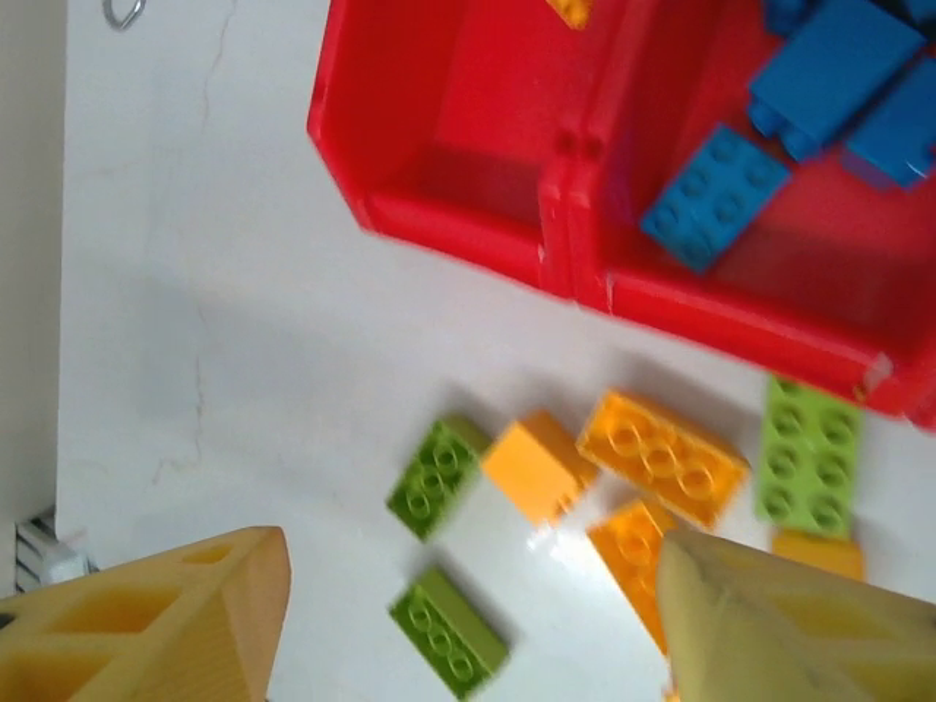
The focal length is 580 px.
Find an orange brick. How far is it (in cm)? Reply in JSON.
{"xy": [534, 464], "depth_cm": 25.7}
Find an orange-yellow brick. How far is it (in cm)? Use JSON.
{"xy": [648, 445], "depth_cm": 24.1}
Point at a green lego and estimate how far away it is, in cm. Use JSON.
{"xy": [810, 427], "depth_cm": 21.3}
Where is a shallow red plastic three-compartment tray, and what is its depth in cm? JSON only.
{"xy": [489, 135], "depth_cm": 28.3}
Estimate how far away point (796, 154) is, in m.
0.202
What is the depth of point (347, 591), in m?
0.365
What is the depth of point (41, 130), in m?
0.505
